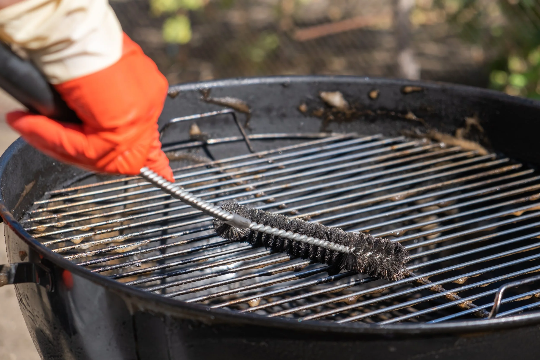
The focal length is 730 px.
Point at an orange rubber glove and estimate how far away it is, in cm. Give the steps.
Location: (106, 118)
Edge pixels: (33, 146), (166, 94)
Apparent size = sqrt((166 - 33)^2 + (146 - 94)^2) = 143 px
True size: about 10.1 cm
Depth = focal length * true size / apparent size = 730 * 10.1 / 143 = 51.6 cm
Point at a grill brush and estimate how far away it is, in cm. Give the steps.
Location: (296, 236)
Edge pixels: (140, 174), (406, 268)
Apparent size = sqrt((406 - 140)^2 + (268 - 174)^2) = 282 px
True size: about 26.2 cm
Depth = focal length * true size / apparent size = 730 * 26.2 / 282 = 67.8 cm
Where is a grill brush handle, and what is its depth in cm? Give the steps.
Location: (232, 216)
Edge pixels: (140, 175), (348, 253)
Apparent size = sqrt((348 - 140)^2 + (253 - 175)^2) = 222 px
True size: about 19.2 cm
Depth = focal length * true size / apparent size = 730 * 19.2 / 222 = 63.1 cm
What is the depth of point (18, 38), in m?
0.488
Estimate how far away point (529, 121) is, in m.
0.833
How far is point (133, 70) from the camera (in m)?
0.518
